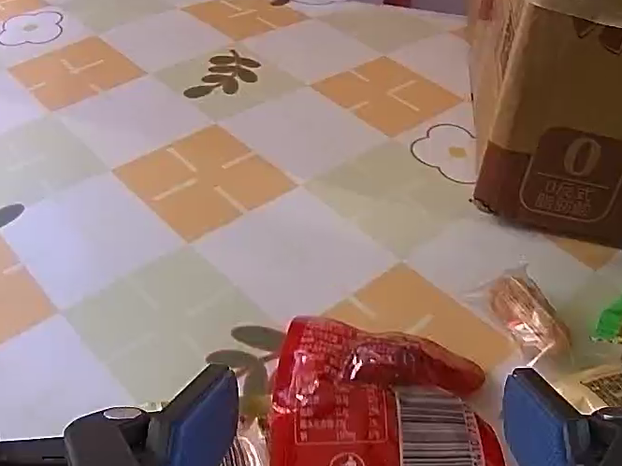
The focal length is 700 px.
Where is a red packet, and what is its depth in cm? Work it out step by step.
Position in the image: (372, 430)
Edges: (270, 421), (484, 421)
Size in the image = 484 − 270 = 214 px
Physical size ≈ 6.1 cm
Distance = focal length × physical size ÷ size in the image = 700 × 6.1 ÷ 214 = 20.0 cm
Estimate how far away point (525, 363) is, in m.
0.229
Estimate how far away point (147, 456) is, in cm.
9.4
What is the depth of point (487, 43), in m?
0.311
